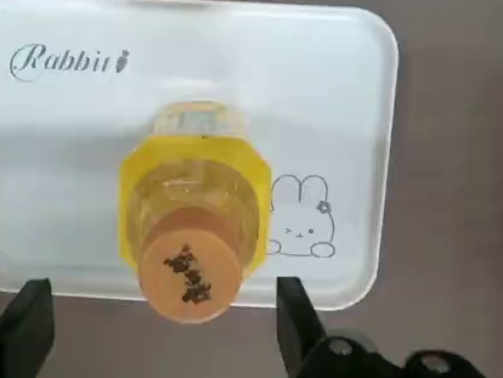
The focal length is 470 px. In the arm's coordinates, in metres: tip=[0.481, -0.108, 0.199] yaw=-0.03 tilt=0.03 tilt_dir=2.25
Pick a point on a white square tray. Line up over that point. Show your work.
White square tray: at (309, 72)
Spot straight below the gripper: (167, 288)
Gap right in the picture ≈ 0.089 m
Gap up in the picture ≈ 0.072 m
Picture right, in the arm's axes = (cos(yaw), sin(yaw)) = (cos(-0.03), sin(-0.03)) = (1.000, -0.030)
Picture up, in the arm's axes = (-sin(yaw), cos(yaw)) = (0.030, 1.000)
Move = gap right × picture right + gap up × picture up = 0.089 × (1.000, -0.030) + 0.072 × (0.030, 1.000) = (0.091, 0.069) m
Goal = tip + move = (0.481, -0.108) + (0.091, 0.069) = (0.572, -0.039) m
Length of the move = √(0.091² + 0.069²) = 0.114 m
Lined up before moving (within 0.02 m)? 0.114 ≥ 0.02, so no
